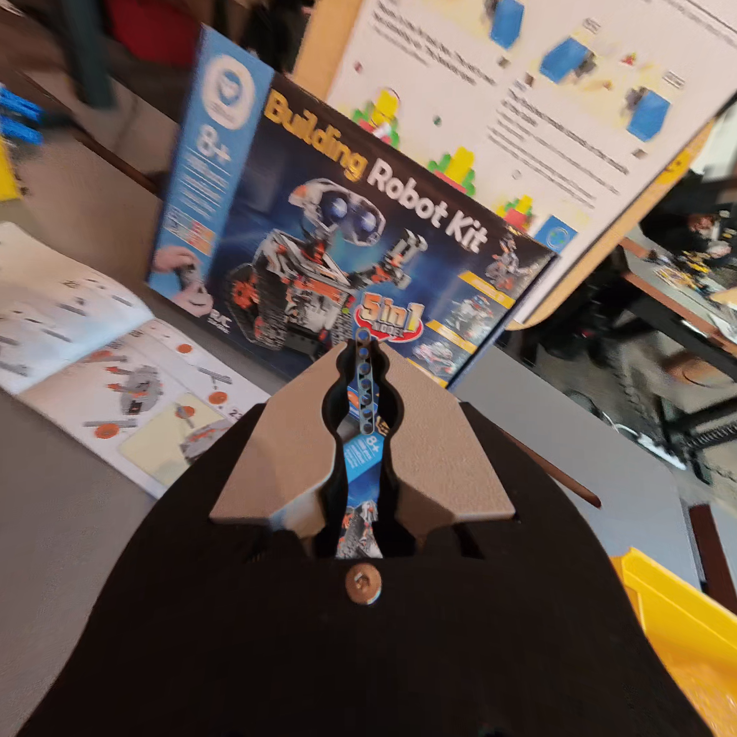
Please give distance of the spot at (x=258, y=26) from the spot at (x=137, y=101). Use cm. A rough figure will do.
210
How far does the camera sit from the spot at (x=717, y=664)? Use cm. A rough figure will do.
30
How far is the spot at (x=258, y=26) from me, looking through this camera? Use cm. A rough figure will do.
188
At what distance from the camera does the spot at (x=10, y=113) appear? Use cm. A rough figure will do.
10
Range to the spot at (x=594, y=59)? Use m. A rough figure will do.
0.23
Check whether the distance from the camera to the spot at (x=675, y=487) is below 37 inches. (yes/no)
Yes
